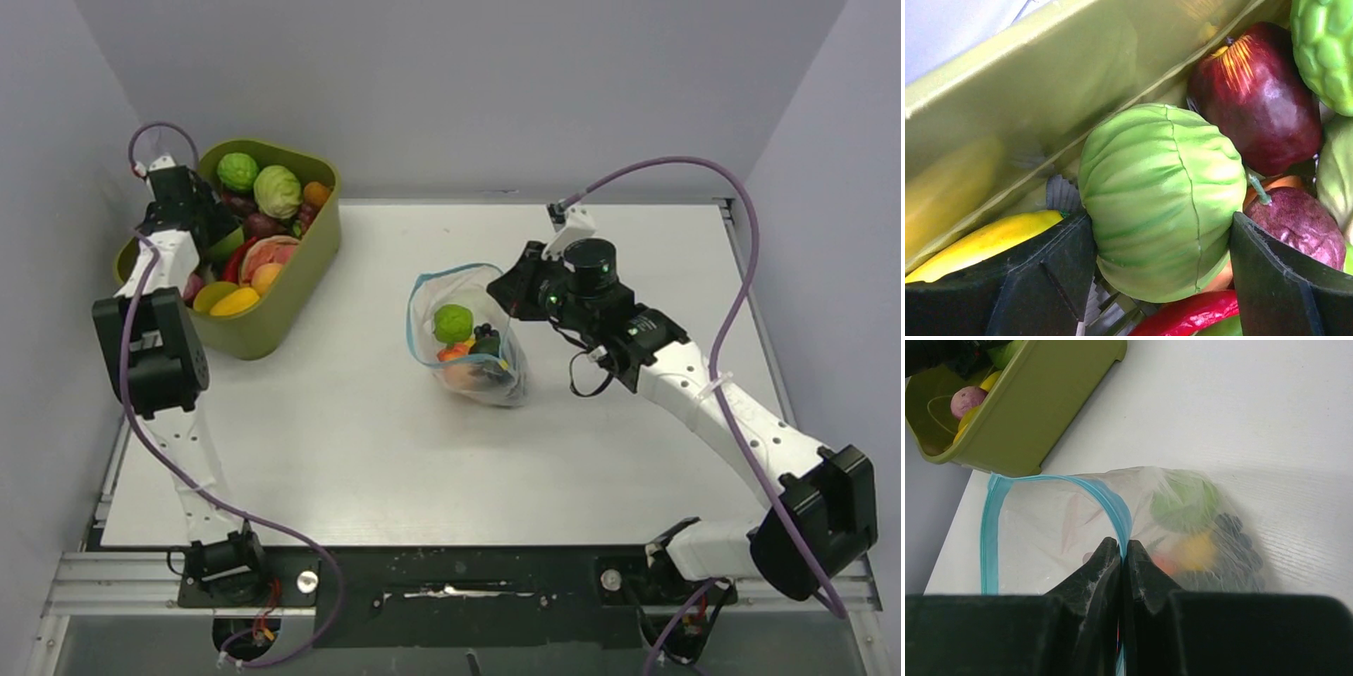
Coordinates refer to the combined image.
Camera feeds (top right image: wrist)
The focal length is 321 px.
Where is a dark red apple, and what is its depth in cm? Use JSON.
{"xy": [1258, 96], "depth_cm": 15.6}
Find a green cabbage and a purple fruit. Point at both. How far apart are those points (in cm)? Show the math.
Green cabbage: pixel (1162, 183), depth ~ 11.5 cm
Purple fruit: pixel (1298, 221), depth ~ 15.8 cm
Difference in the image plane ~ 6.9 cm
Depth difference = 15.8 - 11.5 = 4.3 cm
Distance = sqrt(difference in the image plane**2 + depth difference**2) = sqrt(6.9**2 + 4.3**2) = 8.1 cm
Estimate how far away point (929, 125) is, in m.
0.067
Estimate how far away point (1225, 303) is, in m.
0.164
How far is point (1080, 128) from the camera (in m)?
0.153
